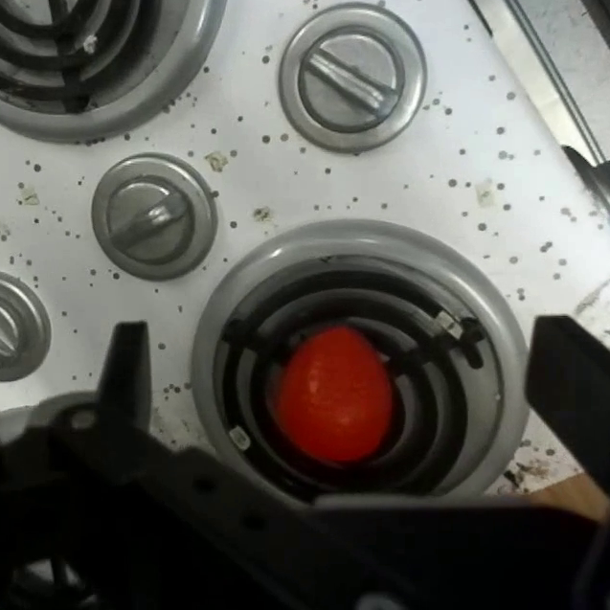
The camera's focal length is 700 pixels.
Operator: The toy is the target. Which way does the knob have to move in the image to reach it, right or left?
A. left B. right
Robot: B
Operator: Which direction, right or left, gets the burner over to the knob?
A. right B. left
Robot: B
Operator: Is the width of the toy smaller than 2 cm?
A. No B. Yes
Robot: A
Operator: Tell me if the knob is up or down from the toy in this photo.
A. down B. up
Robot: B
